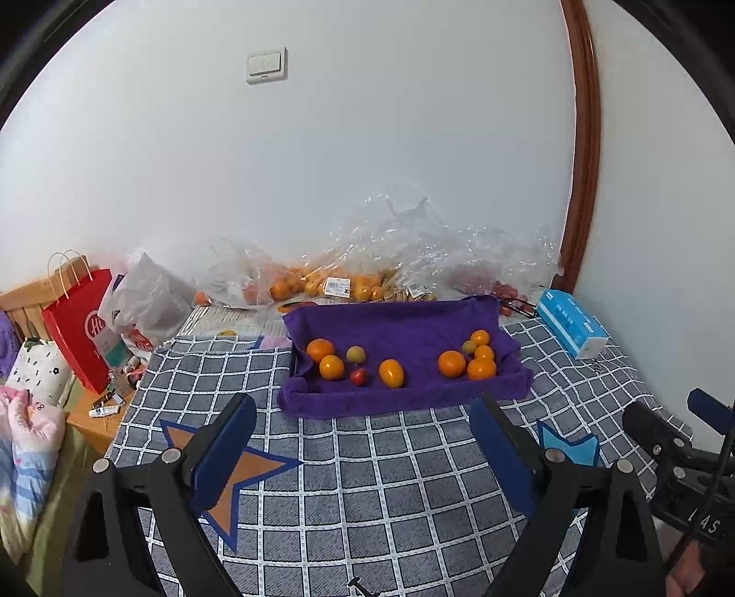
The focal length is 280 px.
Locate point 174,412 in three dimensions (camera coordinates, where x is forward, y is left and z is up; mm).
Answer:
(311, 261, -129)

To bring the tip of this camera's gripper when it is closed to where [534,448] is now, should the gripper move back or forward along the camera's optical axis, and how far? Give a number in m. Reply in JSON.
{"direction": "back", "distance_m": 0.059}

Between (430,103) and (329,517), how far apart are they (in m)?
0.722

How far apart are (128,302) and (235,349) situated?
0.312 meters

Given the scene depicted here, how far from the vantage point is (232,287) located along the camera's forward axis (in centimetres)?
48.7

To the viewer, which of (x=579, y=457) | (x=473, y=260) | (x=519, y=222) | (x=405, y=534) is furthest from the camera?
(x=519, y=222)

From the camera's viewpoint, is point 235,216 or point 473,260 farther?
point 235,216

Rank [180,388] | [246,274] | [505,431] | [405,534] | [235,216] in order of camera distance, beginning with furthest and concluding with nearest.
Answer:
1. [235,216]
2. [246,274]
3. [180,388]
4. [405,534]
5. [505,431]

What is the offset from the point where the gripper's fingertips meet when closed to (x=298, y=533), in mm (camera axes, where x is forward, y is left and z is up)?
(76, 62, -169)

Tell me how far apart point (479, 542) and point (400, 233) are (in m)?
0.551

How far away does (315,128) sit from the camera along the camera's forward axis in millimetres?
484

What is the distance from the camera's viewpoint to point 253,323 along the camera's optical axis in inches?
19.71

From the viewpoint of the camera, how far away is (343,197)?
0.572 meters

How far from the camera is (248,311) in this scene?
536 mm

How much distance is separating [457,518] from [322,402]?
202mm

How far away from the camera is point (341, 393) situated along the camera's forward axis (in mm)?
325

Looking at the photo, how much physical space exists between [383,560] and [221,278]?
1.565 ft

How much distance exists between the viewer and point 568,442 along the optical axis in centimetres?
27.8

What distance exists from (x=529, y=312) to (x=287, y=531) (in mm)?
598

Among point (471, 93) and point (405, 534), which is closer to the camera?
point (405, 534)

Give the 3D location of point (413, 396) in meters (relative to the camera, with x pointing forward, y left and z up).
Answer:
(0.333, -0.061, -0.094)

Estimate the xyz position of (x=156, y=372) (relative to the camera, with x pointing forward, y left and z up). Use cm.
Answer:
(36.9, 34.3, -8.7)

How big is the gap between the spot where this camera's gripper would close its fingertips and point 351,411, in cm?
21.5

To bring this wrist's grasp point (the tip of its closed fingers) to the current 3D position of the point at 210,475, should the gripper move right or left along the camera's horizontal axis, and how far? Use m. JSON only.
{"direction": "left", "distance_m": 0.046}

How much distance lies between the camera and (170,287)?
0.640 meters

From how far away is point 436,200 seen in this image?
1.928 feet
